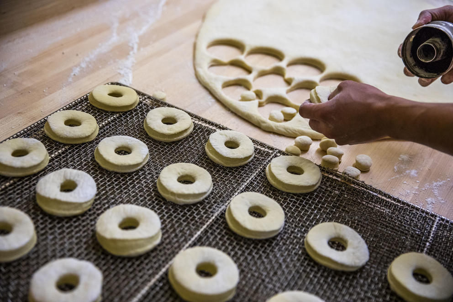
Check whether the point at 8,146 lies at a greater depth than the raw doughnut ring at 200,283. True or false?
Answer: True
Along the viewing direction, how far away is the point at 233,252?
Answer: About 71.3 centimeters from the camera.
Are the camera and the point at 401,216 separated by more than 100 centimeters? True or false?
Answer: False
